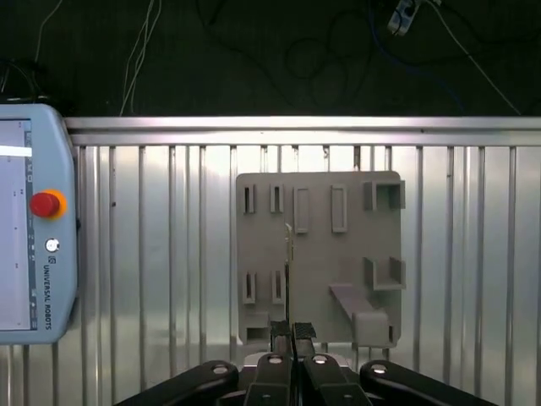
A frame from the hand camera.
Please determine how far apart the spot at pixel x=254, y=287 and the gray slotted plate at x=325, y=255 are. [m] 0.099m
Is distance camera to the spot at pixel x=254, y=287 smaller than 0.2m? No
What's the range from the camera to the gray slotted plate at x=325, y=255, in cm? 42.4cm
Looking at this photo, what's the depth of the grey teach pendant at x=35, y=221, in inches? 16.0in
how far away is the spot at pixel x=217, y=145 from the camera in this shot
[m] 0.435m
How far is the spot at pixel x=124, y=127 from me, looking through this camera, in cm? 43.4cm
